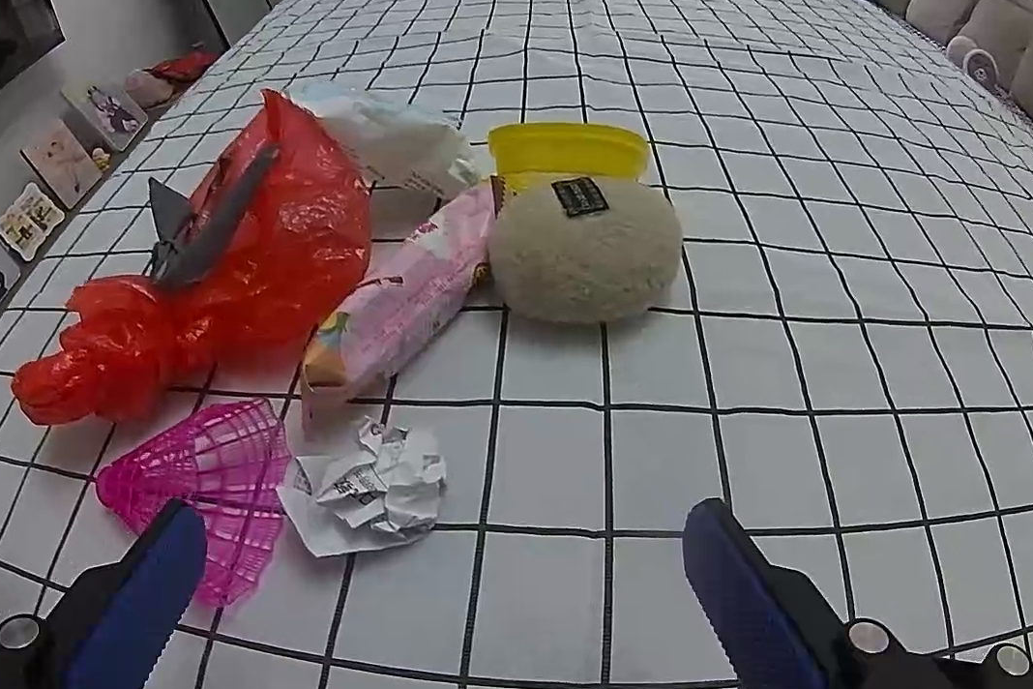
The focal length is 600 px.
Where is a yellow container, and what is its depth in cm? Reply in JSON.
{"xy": [569, 151], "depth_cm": 22.6}
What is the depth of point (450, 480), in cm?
18.8
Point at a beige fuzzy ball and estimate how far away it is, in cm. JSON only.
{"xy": [583, 253], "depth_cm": 20.0}
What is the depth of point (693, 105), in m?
0.35
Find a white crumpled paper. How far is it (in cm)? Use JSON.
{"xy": [370, 490], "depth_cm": 16.3}
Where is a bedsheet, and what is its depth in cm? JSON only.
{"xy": [782, 296], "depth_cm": 22.3}
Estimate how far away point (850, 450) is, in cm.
17.1
